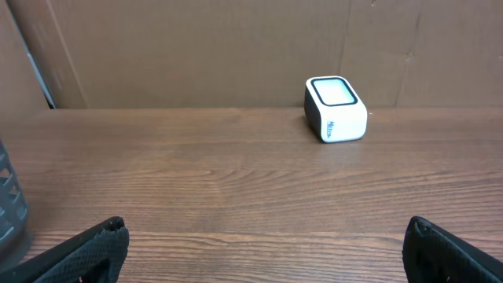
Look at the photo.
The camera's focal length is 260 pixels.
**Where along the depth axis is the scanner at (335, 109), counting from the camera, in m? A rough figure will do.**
Roughly 0.45m.

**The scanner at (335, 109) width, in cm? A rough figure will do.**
That'd be about 12cm.

